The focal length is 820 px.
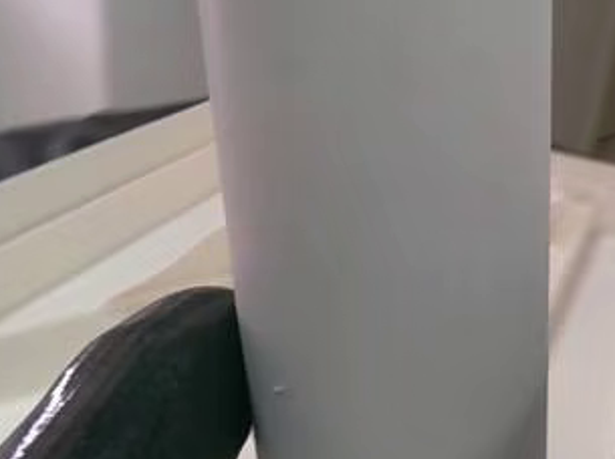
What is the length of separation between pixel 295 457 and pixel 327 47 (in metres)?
0.044

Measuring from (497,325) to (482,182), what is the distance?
0.016 meters

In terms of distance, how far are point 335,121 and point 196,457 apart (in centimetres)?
3.4

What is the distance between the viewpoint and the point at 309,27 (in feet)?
0.239

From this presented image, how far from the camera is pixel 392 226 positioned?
77mm

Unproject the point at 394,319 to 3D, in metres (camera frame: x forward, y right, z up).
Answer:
(0.080, 0.009, -0.009)

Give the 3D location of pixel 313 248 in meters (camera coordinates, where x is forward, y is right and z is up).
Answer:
(0.080, 0.001, -0.002)

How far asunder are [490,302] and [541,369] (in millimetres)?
14

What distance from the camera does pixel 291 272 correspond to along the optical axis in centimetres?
8.2

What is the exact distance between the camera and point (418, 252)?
0.078 meters

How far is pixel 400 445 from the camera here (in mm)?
84

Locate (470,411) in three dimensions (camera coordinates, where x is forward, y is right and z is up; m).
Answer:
(0.084, 0.017, -0.019)

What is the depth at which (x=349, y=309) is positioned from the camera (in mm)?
80

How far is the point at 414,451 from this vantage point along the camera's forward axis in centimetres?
8.4

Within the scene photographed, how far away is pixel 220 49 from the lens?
0.270 ft

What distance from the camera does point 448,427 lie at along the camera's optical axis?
0.084m

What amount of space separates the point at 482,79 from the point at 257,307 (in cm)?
3.3
